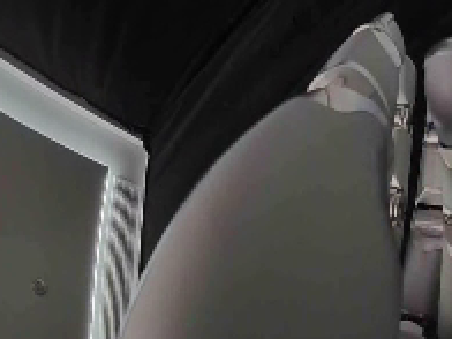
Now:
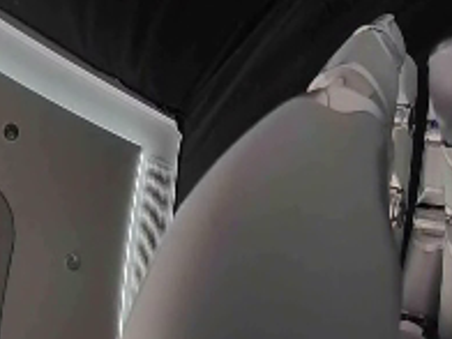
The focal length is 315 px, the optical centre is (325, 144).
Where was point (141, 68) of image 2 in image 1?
[107, 86]
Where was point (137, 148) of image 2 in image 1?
[103, 169]
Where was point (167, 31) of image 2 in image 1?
[133, 48]
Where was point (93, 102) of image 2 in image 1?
[59, 121]
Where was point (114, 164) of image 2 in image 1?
[80, 185]
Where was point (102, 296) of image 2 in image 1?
[71, 320]
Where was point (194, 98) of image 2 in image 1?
[162, 116]
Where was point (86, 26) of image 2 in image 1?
[52, 43]
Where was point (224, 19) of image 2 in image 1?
[191, 37]
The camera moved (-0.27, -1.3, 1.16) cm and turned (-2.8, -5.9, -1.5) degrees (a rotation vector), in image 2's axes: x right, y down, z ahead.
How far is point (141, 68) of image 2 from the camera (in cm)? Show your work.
Same point in image 1: (107, 86)
Lens distortion: too large to triangulate
Depth ≈ 131.5 cm
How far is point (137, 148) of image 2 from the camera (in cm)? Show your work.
Same point in image 1: (103, 169)
Lens distortion: too large to triangulate
Depth ≈ 135.3 cm
